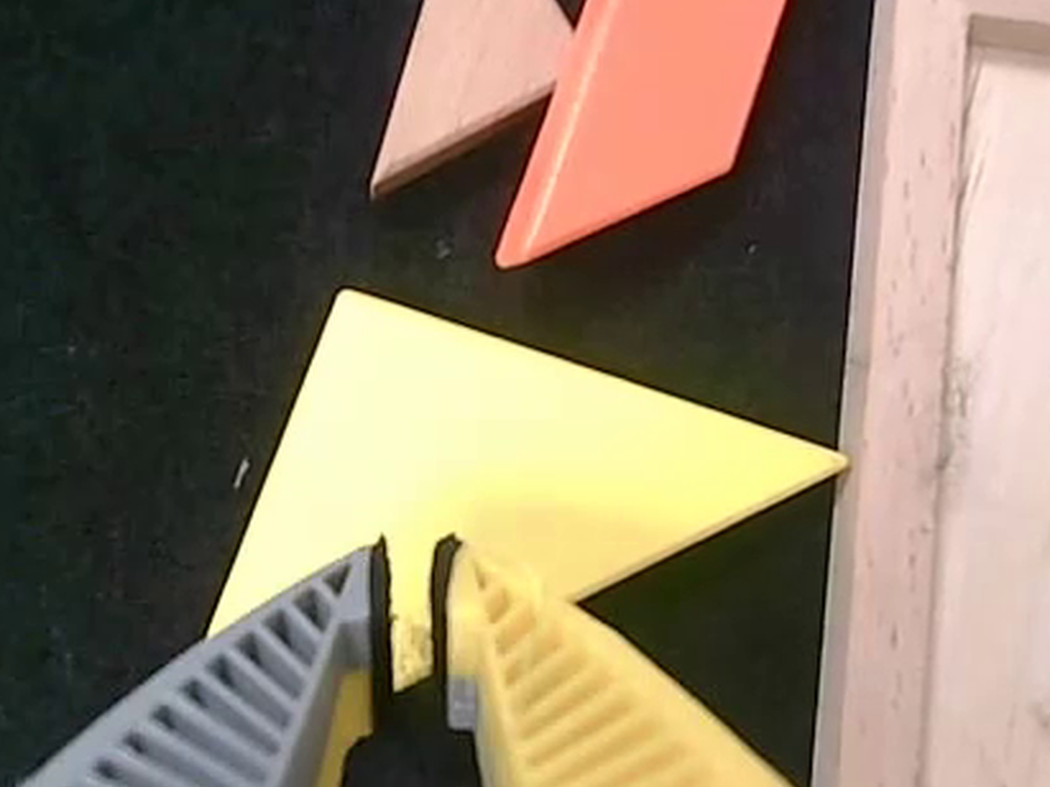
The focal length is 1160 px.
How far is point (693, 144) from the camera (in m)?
0.150
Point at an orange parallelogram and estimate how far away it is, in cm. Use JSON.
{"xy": [668, 49], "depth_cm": 14.9}
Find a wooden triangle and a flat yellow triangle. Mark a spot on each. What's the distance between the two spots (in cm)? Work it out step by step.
Wooden triangle: at (471, 34), depth ≈ 15.5 cm
Flat yellow triangle: at (502, 458), depth ≈ 14.0 cm
Gap in the image plane ≈ 5.6 cm
Depth gap = 15.5 - 14.0 = 1.5 cm
Straight-line distance = sqrt(gap in the image plane^2 + depth gap^2) = sqrt(5.6^2 + 1.5^2) = 5.8 cm
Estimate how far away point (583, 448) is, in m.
0.139
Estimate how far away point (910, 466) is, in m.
0.148
